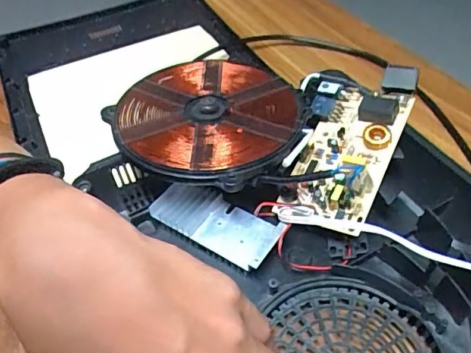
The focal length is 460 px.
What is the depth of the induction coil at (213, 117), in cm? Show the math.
Edges: (104, 107), (292, 147)
True span ≈ 16.0 cm
Apparent span = √((292 - 104)² + (147 - 107)²) = 192 px
Distance from the camera = focal length × true span / apparent span = 460 × 16.0 / 192 = 38.3 cm
